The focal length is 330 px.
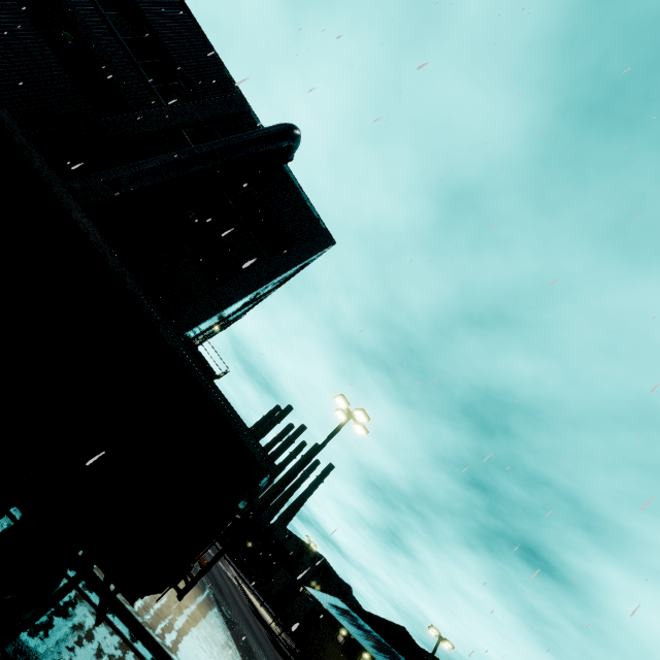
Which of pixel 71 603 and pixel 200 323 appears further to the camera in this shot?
pixel 200 323

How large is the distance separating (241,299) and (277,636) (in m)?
37.9

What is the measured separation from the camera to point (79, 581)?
479 cm

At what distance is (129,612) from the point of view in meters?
7.45

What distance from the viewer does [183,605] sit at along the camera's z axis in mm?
11648

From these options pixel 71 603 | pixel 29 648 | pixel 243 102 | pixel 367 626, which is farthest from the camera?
pixel 367 626

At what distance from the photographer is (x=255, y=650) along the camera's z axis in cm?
1994

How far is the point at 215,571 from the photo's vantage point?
3005 centimetres

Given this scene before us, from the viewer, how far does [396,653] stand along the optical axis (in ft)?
123

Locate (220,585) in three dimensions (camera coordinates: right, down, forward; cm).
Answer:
(-889, 2065, 2670)

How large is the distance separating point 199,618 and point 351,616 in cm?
4138

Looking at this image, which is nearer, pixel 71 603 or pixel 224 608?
pixel 71 603

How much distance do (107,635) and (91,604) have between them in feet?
2.29

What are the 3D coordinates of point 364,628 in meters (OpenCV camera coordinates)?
(4.27, 36.92, 40.81)

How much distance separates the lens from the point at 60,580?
15.2 ft

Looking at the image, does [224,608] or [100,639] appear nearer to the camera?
[100,639]

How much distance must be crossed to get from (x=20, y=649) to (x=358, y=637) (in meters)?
44.3

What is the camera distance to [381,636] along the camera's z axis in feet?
133

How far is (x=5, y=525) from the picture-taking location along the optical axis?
6.20m

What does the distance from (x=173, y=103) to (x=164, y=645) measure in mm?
19823

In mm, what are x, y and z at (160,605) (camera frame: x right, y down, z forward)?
(-4916, 7994, 9562)

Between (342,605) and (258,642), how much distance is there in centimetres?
2937

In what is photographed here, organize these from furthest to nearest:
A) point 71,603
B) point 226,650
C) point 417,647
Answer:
point 417,647 > point 226,650 > point 71,603
